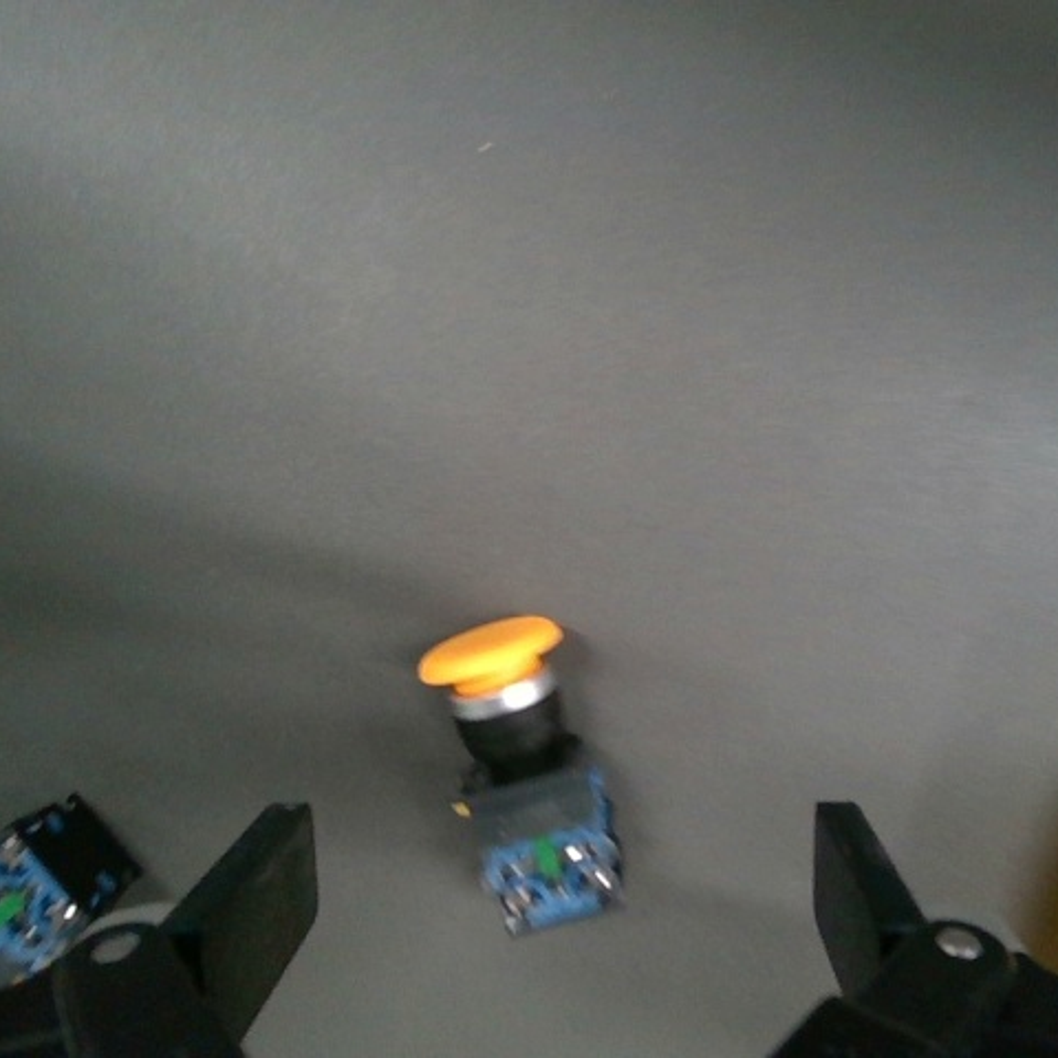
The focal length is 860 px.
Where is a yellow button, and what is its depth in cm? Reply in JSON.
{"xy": [477, 662], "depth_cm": 22.3}
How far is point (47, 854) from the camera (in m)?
0.231
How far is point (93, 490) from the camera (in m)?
0.250
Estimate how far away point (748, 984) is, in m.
0.260
